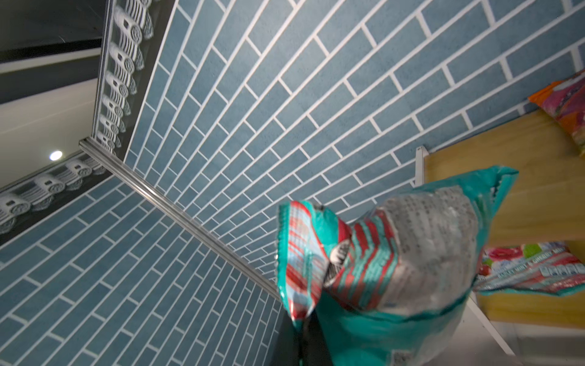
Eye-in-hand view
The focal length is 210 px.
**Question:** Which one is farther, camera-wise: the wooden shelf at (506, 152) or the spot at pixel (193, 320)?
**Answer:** spot at pixel (193, 320)

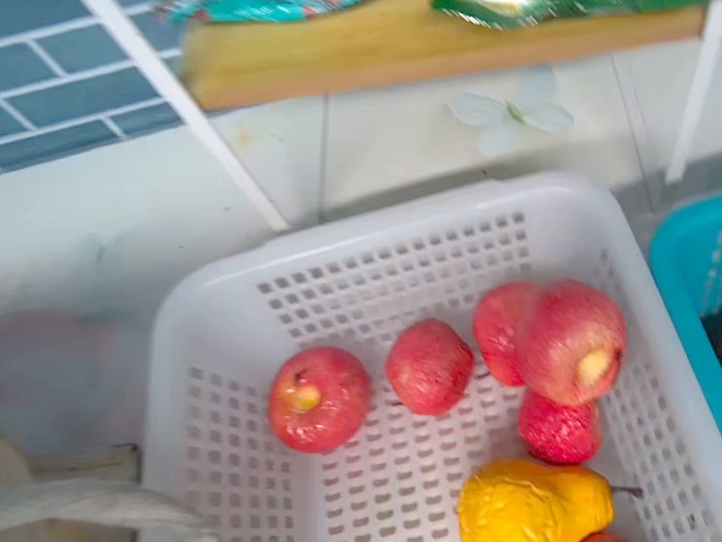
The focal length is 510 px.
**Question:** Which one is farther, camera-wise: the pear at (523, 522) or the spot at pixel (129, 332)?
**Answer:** spot at pixel (129, 332)

